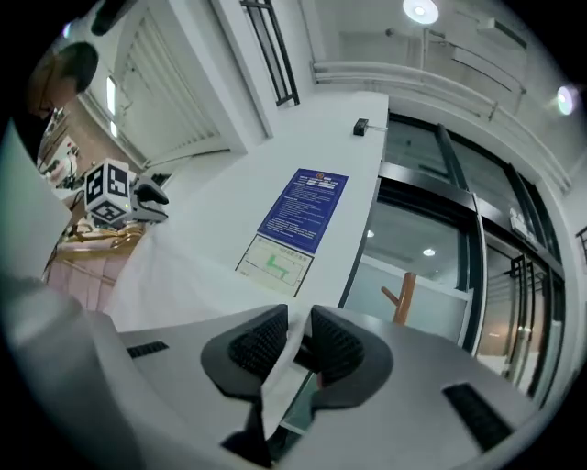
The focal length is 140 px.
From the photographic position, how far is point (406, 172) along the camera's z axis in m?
0.90

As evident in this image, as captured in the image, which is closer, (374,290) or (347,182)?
(347,182)

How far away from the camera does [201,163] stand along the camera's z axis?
1.33 metres

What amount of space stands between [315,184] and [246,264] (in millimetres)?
520

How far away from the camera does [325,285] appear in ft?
1.56

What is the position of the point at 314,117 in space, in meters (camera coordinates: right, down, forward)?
(0.176, -1.243, 1.164)

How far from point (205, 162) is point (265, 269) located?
1.56m

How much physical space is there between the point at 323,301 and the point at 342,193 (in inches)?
19.09

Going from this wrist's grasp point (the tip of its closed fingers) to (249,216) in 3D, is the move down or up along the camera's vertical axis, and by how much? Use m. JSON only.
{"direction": "up", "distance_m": 0.166}

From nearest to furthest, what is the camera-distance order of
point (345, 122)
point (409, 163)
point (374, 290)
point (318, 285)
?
point (318, 285) → point (374, 290) → point (345, 122) → point (409, 163)

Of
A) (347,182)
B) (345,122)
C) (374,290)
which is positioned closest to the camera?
(347,182)

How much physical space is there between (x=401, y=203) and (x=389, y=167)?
0.31m

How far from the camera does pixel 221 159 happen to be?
1201 millimetres

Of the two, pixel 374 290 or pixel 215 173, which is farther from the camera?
pixel 215 173

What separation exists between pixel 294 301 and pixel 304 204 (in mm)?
428

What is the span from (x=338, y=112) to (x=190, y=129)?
198.4 cm

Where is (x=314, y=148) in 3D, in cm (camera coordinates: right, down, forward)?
(11.8, -61.9, 86.4)

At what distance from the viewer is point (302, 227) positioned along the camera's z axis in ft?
1.95

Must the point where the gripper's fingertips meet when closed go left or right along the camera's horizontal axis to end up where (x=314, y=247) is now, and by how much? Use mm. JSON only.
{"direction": "right", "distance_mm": 74}

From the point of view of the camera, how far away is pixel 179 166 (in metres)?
1.68

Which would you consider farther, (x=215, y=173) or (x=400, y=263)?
(x=215, y=173)

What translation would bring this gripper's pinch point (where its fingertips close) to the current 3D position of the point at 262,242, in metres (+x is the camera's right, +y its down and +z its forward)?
(-0.146, -0.029, 0.502)

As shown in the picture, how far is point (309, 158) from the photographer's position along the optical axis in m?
0.82

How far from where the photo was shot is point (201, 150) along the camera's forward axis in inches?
57.31

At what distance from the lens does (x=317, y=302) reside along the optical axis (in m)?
0.45

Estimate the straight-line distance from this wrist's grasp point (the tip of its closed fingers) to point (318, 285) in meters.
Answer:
0.40

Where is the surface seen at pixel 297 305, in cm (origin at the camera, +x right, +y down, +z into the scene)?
(0.2, 23.9, 46.1)
